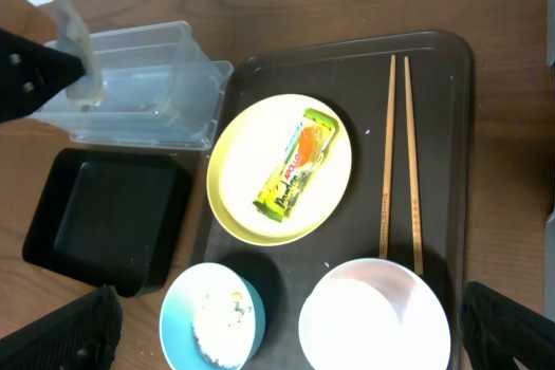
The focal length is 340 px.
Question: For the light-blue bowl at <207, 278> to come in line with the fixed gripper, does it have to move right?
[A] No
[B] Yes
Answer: B

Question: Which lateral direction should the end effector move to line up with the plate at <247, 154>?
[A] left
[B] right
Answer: A

